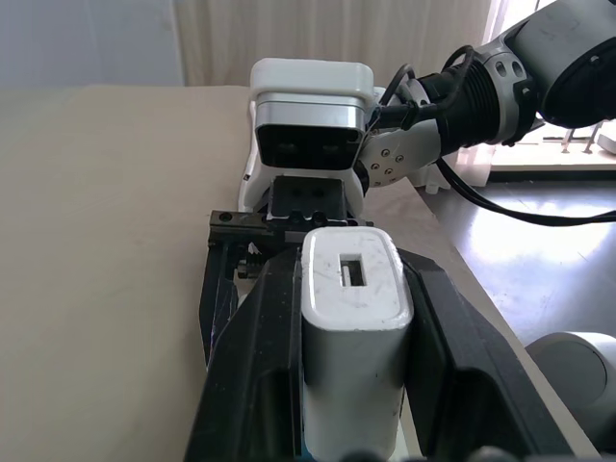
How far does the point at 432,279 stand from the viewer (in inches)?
3.11

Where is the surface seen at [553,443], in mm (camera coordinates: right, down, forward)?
(35, 30, 53)

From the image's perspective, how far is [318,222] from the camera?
17.3cm

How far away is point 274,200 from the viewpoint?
17.6 centimetres

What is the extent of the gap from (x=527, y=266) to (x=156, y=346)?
1421mm

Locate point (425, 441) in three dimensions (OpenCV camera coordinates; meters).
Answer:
(0.021, 0.038, 0.068)

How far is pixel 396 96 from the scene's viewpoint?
0.254 m

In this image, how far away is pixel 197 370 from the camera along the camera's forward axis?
7.06 inches

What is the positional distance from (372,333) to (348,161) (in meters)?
0.108

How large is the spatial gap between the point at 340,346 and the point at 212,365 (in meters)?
0.023

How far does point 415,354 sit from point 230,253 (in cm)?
11.6

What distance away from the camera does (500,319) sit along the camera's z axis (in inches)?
8.11

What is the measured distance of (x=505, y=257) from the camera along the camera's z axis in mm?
1366

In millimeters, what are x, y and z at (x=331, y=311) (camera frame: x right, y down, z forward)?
(4, 15, 72)

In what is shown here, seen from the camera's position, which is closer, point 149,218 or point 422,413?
point 422,413

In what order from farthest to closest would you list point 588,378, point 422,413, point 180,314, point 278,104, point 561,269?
point 561,269 > point 588,378 > point 180,314 > point 278,104 > point 422,413

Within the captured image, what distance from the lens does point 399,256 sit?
0.299 ft

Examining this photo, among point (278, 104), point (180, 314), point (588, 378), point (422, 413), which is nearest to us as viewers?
point (422, 413)

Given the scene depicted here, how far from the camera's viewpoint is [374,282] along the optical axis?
78 mm

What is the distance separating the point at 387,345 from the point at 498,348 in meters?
0.019

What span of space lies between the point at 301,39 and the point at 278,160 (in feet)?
4.436

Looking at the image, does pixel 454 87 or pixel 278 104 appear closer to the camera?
pixel 278 104

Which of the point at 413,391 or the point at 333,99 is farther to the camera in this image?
the point at 333,99
